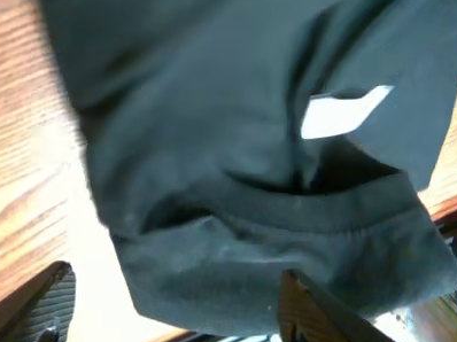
Which is in closer range of the fingertips, the shirt at column 271, row 149 or the label at column 341, row 113? Use a full sentence.
Answer: Checking the shirt at column 271, row 149 against the label at column 341, row 113, the one nearer my gripper is the shirt.
